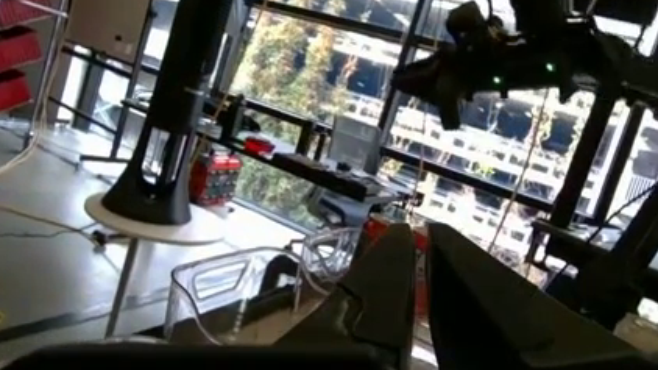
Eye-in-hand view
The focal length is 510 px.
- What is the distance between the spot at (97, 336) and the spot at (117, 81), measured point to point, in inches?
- 104.9 in.
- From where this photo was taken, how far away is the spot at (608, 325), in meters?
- 0.680 m.
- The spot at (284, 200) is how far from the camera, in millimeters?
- 4006 mm.
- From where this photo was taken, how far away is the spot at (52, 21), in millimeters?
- 4047 mm.
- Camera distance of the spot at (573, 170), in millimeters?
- 1157 mm.
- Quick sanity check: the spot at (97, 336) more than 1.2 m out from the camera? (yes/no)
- Yes.
